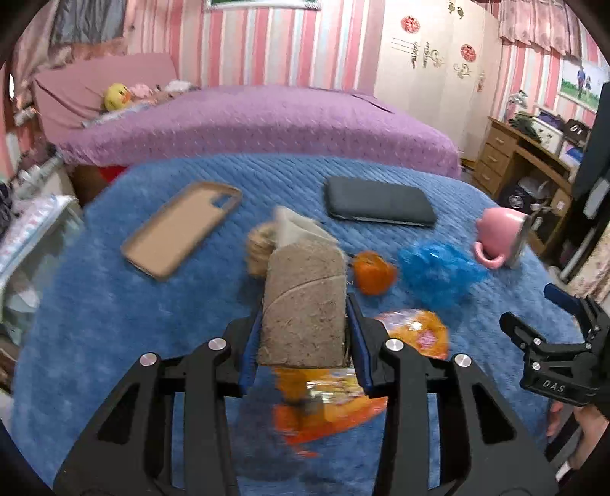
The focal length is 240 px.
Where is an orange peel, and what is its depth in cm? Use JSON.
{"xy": [374, 273], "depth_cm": 18.7}
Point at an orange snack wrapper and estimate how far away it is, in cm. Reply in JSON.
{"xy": [336, 404], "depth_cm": 12.5}
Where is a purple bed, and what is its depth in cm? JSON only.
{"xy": [259, 122], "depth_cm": 78.7}
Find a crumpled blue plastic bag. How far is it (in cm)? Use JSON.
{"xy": [438, 271], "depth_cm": 17.2}
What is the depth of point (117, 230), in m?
0.211
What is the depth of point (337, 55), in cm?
202.3
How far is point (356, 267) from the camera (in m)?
0.196
